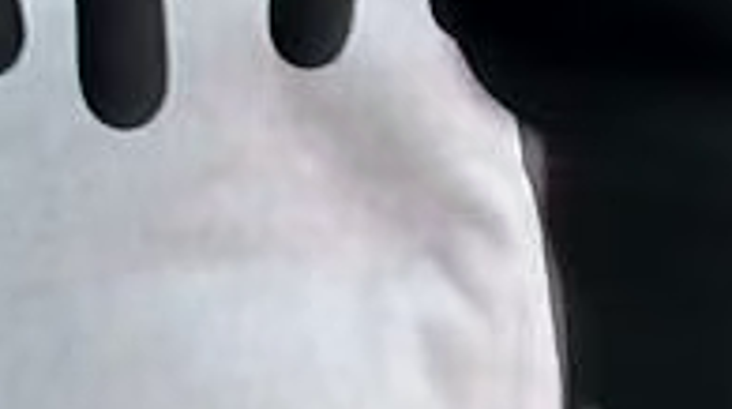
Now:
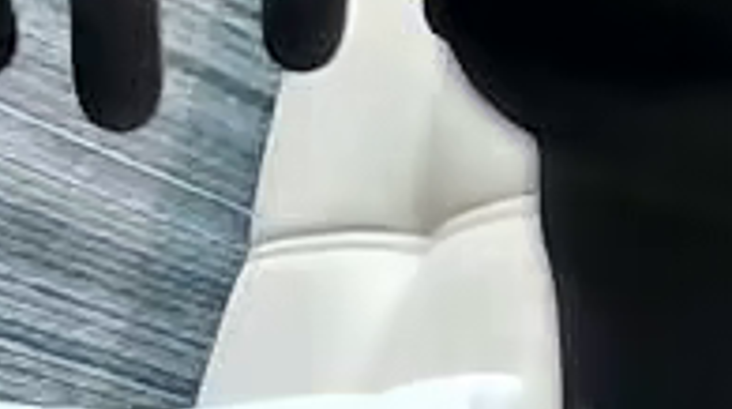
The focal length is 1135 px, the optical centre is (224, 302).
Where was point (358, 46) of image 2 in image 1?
out of view
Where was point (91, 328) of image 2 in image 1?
out of view
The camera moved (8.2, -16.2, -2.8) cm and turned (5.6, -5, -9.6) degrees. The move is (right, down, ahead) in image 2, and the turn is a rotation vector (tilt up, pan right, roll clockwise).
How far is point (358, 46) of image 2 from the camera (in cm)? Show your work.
In image 1: out of view, so can't triangulate
Estimated depth ≈ 58.7 cm
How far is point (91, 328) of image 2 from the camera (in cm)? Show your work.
In image 1: out of view, so can't triangulate
Estimated depth ≈ 67.1 cm
